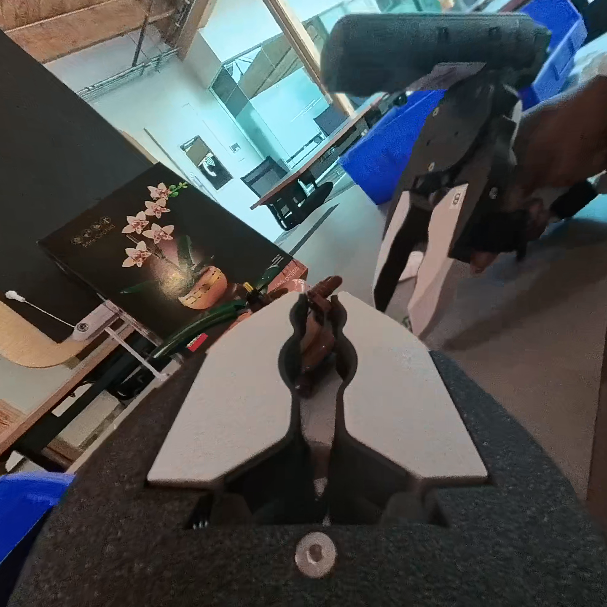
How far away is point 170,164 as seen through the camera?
16.692 ft

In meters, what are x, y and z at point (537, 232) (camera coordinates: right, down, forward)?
(0.151, -0.045, 0.215)

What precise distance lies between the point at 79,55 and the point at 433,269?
582.8cm

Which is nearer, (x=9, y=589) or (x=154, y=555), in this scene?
(x=154, y=555)

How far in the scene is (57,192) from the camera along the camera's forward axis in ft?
1.61

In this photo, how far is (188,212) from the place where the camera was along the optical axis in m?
0.47

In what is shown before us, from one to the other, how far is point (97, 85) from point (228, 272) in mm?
5291

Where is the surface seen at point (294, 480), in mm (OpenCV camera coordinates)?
(-5, 110, 203)

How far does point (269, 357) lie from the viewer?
9.3 cm

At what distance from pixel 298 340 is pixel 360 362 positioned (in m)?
0.02

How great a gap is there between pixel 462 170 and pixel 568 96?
7.8cm

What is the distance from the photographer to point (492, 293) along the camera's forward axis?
0.755ft

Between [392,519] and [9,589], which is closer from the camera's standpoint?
[392,519]

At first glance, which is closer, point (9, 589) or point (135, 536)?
point (135, 536)

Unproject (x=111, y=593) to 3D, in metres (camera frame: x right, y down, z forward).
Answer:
(-0.026, 0.040, 0.045)

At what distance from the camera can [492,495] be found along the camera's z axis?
2.27 inches

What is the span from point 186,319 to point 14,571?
243 millimetres

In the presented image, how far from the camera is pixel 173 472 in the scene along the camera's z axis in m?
0.07

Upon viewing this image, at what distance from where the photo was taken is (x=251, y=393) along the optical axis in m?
0.08

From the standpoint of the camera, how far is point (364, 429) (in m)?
0.07

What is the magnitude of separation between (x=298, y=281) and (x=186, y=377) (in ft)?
0.70
